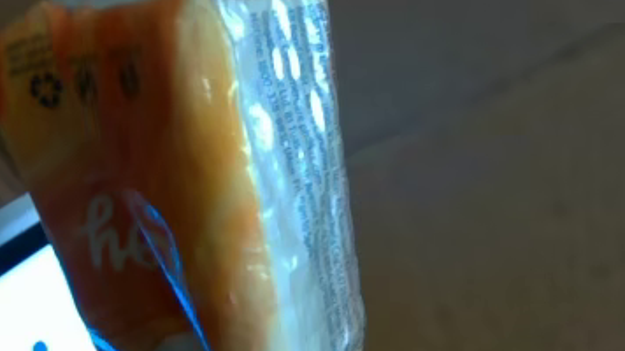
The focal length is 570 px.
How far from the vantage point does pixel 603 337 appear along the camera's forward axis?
0.207 metres

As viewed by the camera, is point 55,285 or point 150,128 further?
point 55,285

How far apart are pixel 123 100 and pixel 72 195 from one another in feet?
0.059

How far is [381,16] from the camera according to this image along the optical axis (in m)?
0.189

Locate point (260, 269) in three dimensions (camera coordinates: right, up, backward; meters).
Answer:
(-0.006, -0.012, -0.070)

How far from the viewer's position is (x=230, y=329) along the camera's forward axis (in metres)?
0.070

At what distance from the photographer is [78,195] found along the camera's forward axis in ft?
0.253

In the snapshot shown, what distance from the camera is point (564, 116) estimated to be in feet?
0.601

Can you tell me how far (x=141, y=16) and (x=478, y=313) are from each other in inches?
7.37

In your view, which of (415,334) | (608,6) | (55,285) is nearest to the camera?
(55,285)

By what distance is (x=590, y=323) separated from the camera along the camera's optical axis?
20.6 cm

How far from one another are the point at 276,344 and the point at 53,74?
0.145 ft

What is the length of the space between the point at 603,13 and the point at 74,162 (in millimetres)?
156

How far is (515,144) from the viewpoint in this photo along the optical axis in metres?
0.191

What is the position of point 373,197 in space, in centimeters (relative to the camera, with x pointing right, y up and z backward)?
(2.2, -0.8, -21.2)

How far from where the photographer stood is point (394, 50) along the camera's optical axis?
19.1 cm

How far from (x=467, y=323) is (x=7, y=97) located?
19.0 centimetres

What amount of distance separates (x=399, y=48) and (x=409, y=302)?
0.323 ft

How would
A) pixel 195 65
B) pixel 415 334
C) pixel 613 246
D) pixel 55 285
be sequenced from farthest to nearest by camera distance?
pixel 415 334 > pixel 613 246 > pixel 55 285 > pixel 195 65

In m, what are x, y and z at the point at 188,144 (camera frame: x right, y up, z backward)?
(-0.014, 0.003, -0.065)

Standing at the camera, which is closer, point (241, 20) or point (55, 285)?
point (241, 20)

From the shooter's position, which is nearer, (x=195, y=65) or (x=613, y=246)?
(x=195, y=65)

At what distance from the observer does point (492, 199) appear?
0.199m
